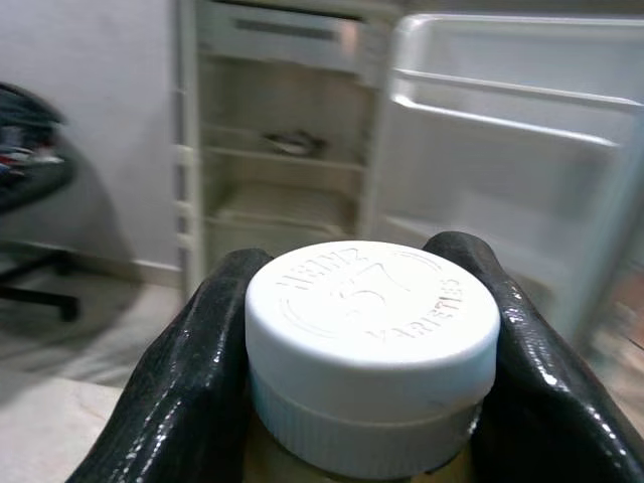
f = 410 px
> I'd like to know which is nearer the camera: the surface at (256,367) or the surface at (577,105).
The surface at (256,367).
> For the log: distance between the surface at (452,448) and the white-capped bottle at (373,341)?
22 millimeters.
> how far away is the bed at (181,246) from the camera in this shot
Bed not found.
